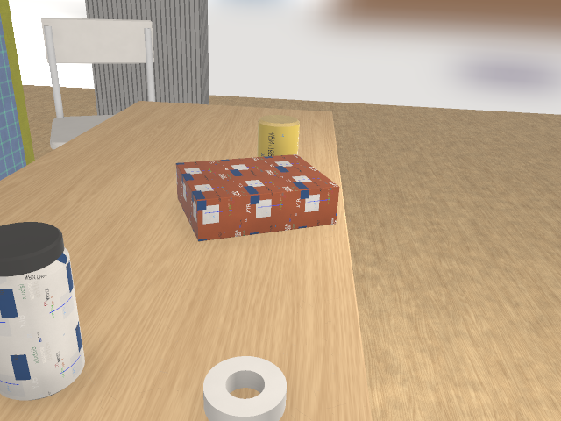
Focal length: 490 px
* **camera depth of the spot at pixel [276, 132] (mm):** 839
* **depth separation the jar at pixel [37, 313] to the box at pixel [254, 196] (mm):** 301
* **viewer distance to the spot at pixel [146, 228] (mm):** 693
* **real distance the box at pixel [254, 196] to the jar at pixel [37, 313] (mm):** 348
* **sensor-to-spot at pixel [420, 210] distance (mm):** 2478
* **the spot at pixel [508, 180] distance from lens (mm):** 2977
